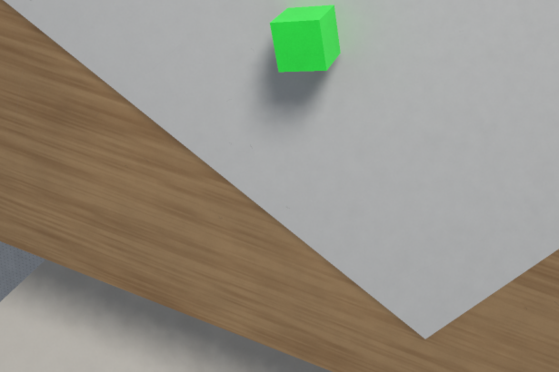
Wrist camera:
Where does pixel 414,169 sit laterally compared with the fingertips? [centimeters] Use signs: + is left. -8.1
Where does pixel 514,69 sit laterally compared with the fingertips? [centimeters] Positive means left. -13.1
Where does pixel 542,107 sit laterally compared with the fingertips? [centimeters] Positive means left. -15.0
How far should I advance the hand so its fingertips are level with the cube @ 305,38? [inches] 11.5
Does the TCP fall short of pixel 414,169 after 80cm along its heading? no
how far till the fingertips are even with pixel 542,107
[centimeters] 28.7
